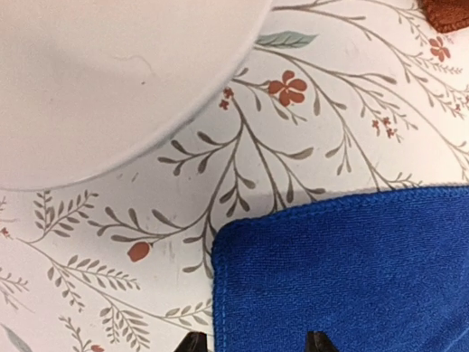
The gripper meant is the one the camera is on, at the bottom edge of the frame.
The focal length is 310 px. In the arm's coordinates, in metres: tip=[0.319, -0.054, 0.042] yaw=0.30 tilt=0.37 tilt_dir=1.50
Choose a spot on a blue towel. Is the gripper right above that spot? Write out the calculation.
Blue towel: at (424, 281)
Spot straight below the gripper: (244, 297)
Error right in the picture ≈ 0.097 m
Error up in the picture ≈ -0.004 m
Picture right, in the arm's axes = (cos(yaw), sin(yaw)) = (cos(0.30), sin(0.30)) = (0.955, 0.296)
Picture up, in the arm's axes = (-sin(yaw), cos(yaw)) = (-0.296, 0.955)
Move = error right × picture right + error up × picture up = 0.097 × (0.955, 0.296) + (-0.004) × (-0.296, 0.955) = (0.094, 0.025) m
Goal = tip + move = (0.319, -0.054) + (0.094, 0.025) = (0.413, -0.029) m
Distance to move = √(0.094² + 0.025²) = 0.097 m
Lined up (within 0.02 m)? 0.097 ≥ 0.02, so no
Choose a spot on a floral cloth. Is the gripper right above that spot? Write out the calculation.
Floral cloth: at (350, 99)
Spot straight below the gripper: (244, 297)
Error right in the picture ≈ 0.048 m
Error up in the picture ≈ 0.088 m
Picture right, in the arm's axes = (cos(yaw), sin(yaw)) = (cos(0.30), sin(0.30)) = (0.955, 0.296)
Picture up, in the arm's axes = (-sin(yaw), cos(yaw)) = (-0.296, 0.955)
Move = error right × picture right + error up × picture up = 0.048 × (0.955, 0.296) + 0.088 × (-0.296, 0.955) = (0.020, 0.098) m
Goal = tip + move = (0.319, -0.054) + (0.020, 0.098) = (0.339, 0.044) m
Distance to move = √(0.020² + 0.098²) = 0.100 m
Lined up (within 0.02 m)? 0.100 ≥ 0.02, so no
